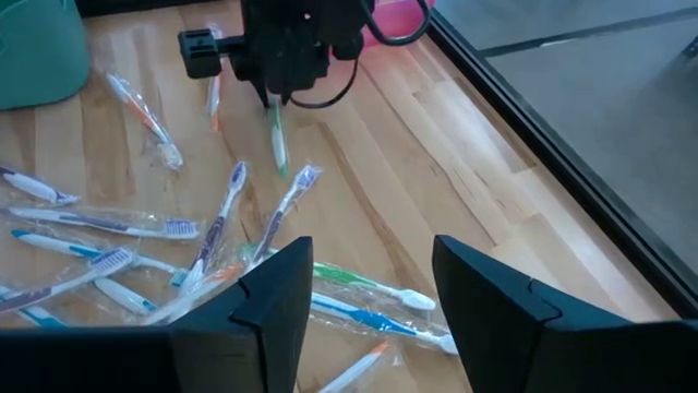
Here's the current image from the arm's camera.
Operator: For the slowest grab of the green bin at <45, 58>, should the gripper parked at the right or left edge of the picture be used?
Robot: right
Operator: To grab the green bin at <45, 58>, should the gripper move toward the right or left side of the image?
Robot: left
